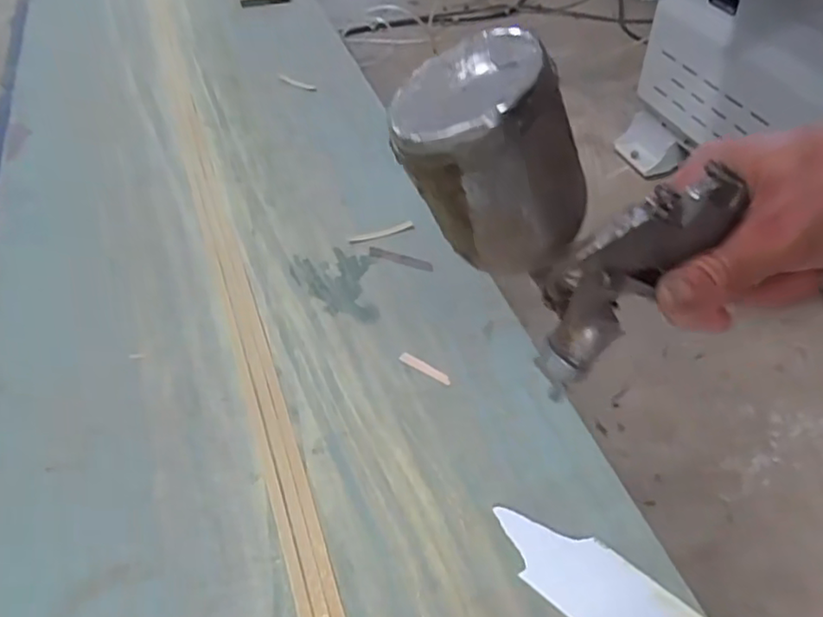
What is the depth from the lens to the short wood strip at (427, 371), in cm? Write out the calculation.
Edges: (400, 355), (450, 382)
Actual span parallel to the image plane ≈ 7.0 cm
Span in the image = sqrt((450 - 400)^2 + (382 - 355)^2) = 57 px
Focal length ≈ 640 px
Distance = focal length * actual span / span in the image = 640 * 7.0 / 57 = 78.6 cm
